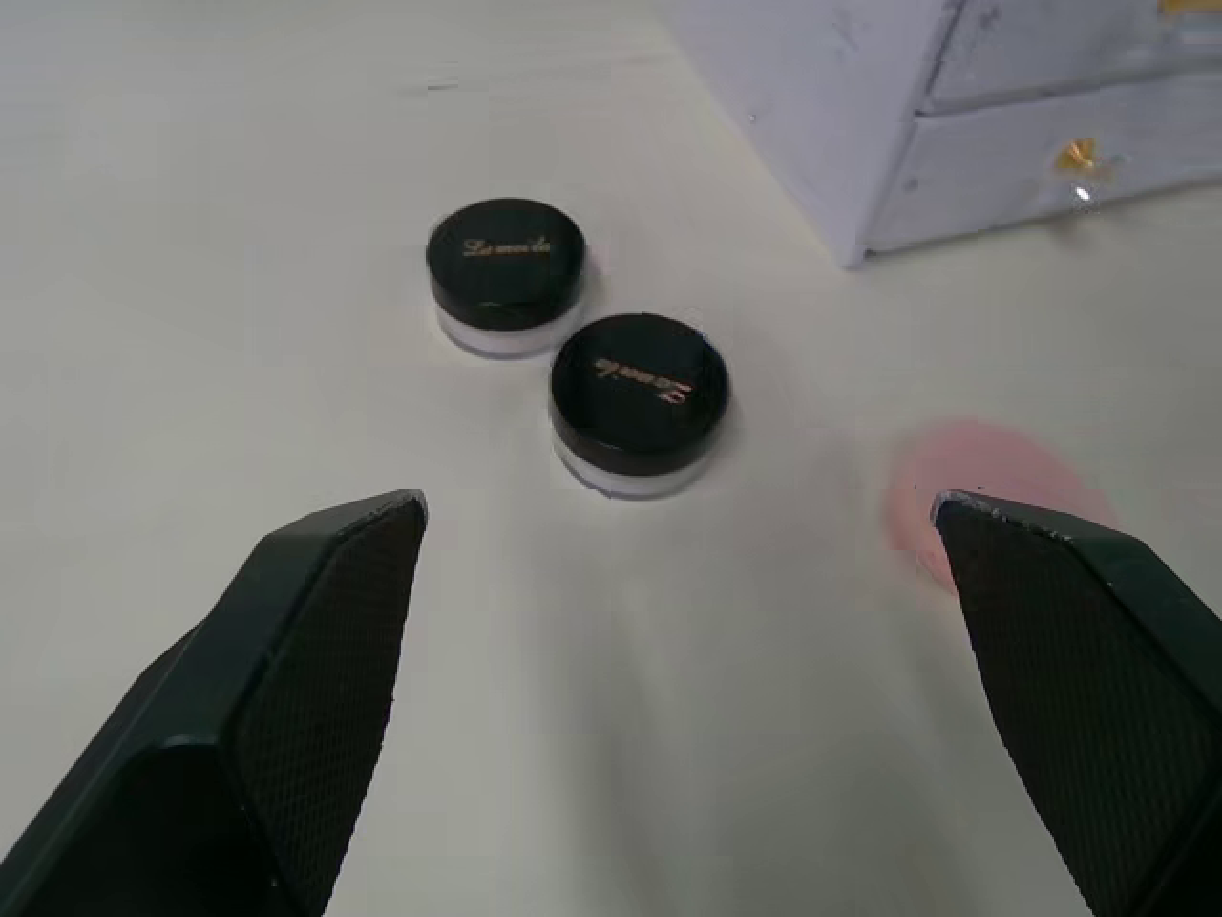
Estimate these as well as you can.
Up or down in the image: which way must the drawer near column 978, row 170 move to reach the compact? down
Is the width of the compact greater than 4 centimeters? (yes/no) yes
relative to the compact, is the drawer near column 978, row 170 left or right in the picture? right
